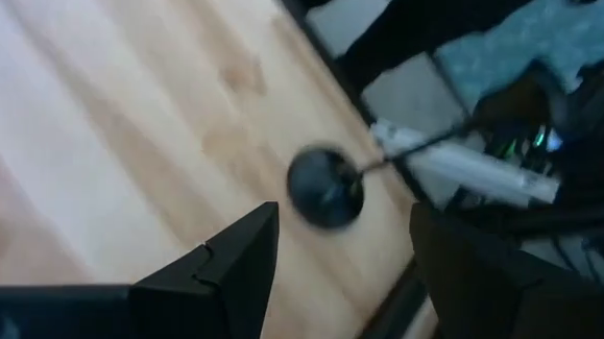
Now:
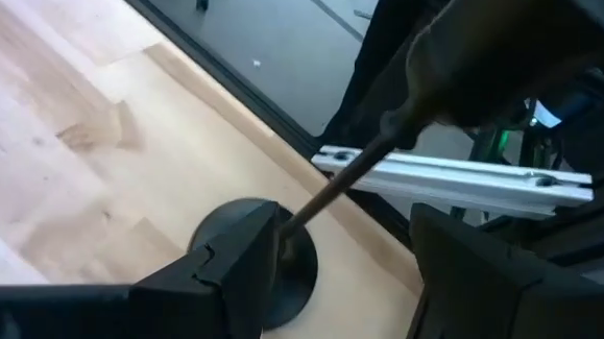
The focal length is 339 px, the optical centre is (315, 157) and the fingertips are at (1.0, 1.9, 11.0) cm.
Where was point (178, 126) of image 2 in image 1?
[288, 85]
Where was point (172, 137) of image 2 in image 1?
[283, 89]
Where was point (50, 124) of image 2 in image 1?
[216, 65]
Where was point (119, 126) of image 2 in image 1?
[253, 76]
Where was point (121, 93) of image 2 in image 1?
[256, 51]
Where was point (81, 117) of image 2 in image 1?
[232, 63]
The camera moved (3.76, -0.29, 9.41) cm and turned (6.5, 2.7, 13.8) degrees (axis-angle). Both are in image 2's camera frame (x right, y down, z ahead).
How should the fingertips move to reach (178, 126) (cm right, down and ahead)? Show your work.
Match in image 1: (288, 85)
Lens distortion: small
Without the rotation = (288, 85) rotated by (-6.5, -2.7, -13.8) degrees = (261, 134)
Disparity in x = 261 - 178 = 83 px
Pixels from centre = 261 - 315 = -54 px
Depth = (focal length * move right - pixels from centre * move ahead) / disparity = (339 * 3.76 - (-54) * 9.41) / 83 = (1274.64 - (-508.14)) / 83 = 1782.78 / 83 = 21.5 cm
Right of the camera = (x - centre x) * depth / focal length = (178 - 315) * 21.5 / 339 = -8.7 cm
Down from the camera = (y - centre y) * depth / focal length = (126 - 157) * 21.5 / 339 = -2.0 cm
Offset = (right, down, depth) - fingertips = (-8.7, -2.0, 21.5) - (1.0, 1.9, 11.0) = (-9.7, -3.9, 10.5) cm
Between the fingers? no
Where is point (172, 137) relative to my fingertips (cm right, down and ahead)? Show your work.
Match in image 1: (283, 89)
Lens distortion: small
Without the rotation = (283, 89) rotated by (-6.5, -2.7, -13.8) degrees = (257, 139)
Disparity in x = 257 - 172 = 85 px
Pixels from centre = 257 - 315 = -58 px
Depth = (focal length * move right - pixels from centre * move ahead) / disparity = (339 * 3.76 - (-58) * 9.41) / 85 = (1274.64 - (-545.78)) / 85 = 1820.42 / 85 = 21.4 cm
Right of the camera = (x - centre x) * depth / focal length = (172 - 315) * 21.4 / 339 = -9.0 cm
Down from the camera = (y - centre y) * depth / focal length = (137 - 157) * 21.4 / 339 = -1.3 cm
Offset = (right, down, depth) - fingertips = (-9.0, -1.3, 21.4) - (1.0, 1.9, 11.0) = (-10.0, -3.2, 10.4) cm
Between the fingers? no
